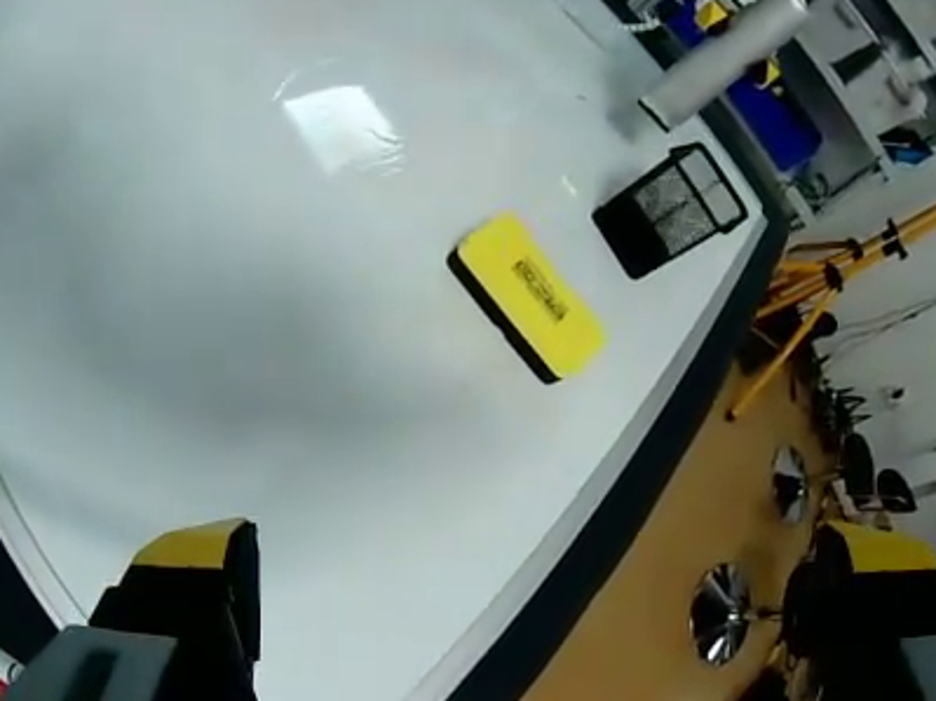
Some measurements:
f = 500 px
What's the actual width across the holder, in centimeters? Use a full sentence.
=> The holder measures 7.3 cm across.
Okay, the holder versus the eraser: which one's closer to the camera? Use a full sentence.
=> Comparing the holder with the eraser, the nearer to the camera is the eraser.
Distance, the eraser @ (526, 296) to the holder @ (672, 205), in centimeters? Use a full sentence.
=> Measured in 3D, the distance from the eraser to the holder is 15.5 cm.
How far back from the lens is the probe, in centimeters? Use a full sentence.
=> From the look of it, the probe is 37.3 cm from the camera.
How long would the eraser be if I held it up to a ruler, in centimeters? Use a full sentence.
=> The maximum extent of the eraser is roughly 11.2 cm.
